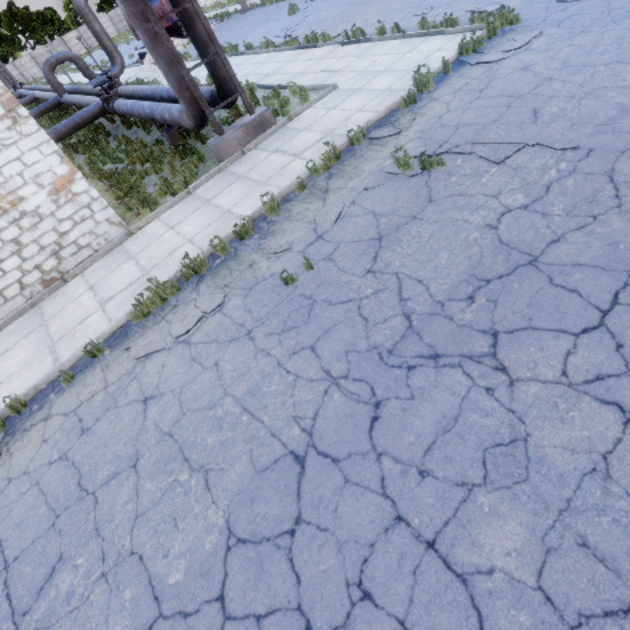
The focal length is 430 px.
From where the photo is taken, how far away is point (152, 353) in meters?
6.56

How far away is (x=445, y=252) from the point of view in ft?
17.8

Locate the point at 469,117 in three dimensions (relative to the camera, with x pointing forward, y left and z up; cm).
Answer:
(743, -288, 367)

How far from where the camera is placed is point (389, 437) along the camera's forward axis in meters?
4.16

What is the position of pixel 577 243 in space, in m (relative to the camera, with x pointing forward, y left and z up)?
(4.67, -3.02, 0.83)

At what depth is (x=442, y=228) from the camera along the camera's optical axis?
18.9 feet

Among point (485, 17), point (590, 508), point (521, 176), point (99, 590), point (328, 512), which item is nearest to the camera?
point (590, 508)

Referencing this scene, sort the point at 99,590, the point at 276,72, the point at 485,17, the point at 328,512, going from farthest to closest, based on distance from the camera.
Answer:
the point at 276,72 > the point at 485,17 > the point at 99,590 > the point at 328,512

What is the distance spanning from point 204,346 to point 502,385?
398 cm

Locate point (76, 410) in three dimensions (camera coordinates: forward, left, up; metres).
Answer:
(6.41, 3.35, -1.31)

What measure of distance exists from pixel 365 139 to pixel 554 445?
6.96 metres

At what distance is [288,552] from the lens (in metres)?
3.90

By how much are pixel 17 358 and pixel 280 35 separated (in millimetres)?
18434

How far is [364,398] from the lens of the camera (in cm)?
455

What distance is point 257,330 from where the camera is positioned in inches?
234

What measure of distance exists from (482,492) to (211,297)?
189 inches

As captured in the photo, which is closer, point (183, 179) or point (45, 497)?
point (45, 497)

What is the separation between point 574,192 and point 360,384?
12.2 ft

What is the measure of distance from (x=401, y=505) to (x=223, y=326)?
360cm

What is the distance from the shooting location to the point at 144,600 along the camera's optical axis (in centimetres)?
418

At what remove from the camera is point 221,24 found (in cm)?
3084

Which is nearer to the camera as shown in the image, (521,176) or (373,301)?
(373,301)
